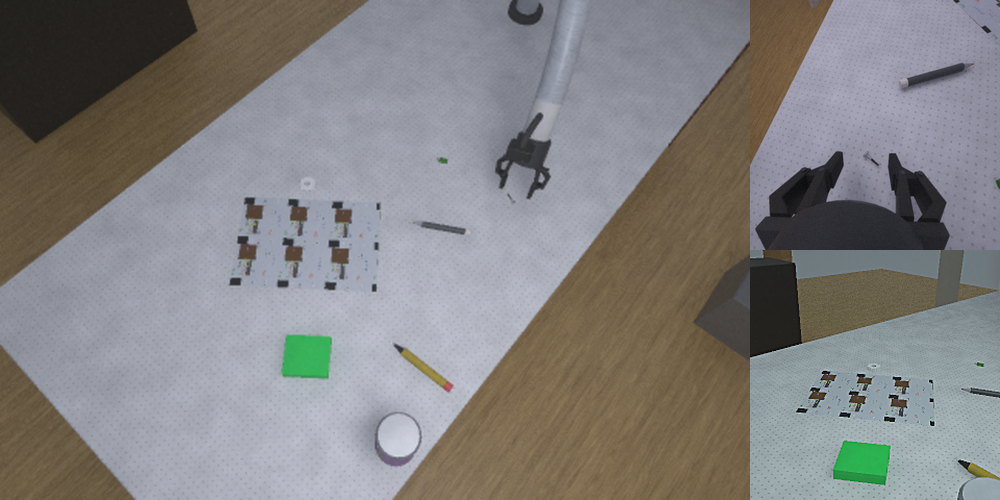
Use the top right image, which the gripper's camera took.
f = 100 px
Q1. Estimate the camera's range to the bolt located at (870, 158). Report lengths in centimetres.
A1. 14.7 cm.

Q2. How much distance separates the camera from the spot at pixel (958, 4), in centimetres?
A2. 21.3 cm.

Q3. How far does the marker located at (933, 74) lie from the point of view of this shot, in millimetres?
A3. 165 mm.

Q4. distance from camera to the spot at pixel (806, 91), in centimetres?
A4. 19.3 cm.

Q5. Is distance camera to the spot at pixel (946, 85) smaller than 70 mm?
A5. No.

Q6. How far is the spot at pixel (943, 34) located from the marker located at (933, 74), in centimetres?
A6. 10.6 cm.

